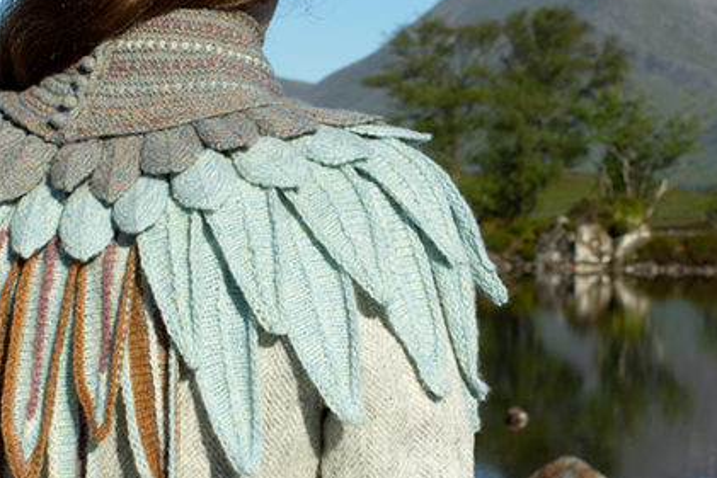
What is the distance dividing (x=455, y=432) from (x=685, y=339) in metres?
17.4

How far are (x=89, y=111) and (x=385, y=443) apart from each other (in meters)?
0.45

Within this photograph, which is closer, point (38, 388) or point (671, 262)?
point (38, 388)

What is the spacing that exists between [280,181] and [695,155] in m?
45.4

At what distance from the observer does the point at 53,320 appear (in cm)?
134

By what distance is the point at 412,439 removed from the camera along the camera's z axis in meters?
1.28

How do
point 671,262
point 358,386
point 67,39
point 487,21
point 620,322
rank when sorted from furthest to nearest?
point 487,21, point 671,262, point 620,322, point 67,39, point 358,386

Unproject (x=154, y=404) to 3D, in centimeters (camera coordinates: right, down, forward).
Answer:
(-19, 15, 132)

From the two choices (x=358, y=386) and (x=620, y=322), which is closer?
(x=358, y=386)

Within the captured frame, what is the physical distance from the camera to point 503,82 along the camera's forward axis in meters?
52.0

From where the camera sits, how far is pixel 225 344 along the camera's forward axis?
4.25ft

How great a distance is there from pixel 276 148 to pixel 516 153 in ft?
153

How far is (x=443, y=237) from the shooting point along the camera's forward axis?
1311mm

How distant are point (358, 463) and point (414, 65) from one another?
2006 inches

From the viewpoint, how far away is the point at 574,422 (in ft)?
36.2

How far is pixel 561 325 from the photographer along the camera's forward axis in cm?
1927

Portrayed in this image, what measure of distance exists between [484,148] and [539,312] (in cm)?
2765

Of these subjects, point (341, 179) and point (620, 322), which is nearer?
point (341, 179)

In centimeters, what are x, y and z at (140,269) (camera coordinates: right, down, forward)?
(-21, 3, 134)

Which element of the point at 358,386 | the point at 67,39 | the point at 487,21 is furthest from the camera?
the point at 487,21

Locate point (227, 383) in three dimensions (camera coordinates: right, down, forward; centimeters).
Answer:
(-12, 13, 129)

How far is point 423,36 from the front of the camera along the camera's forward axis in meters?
51.8

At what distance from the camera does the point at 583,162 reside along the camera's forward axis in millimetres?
51008
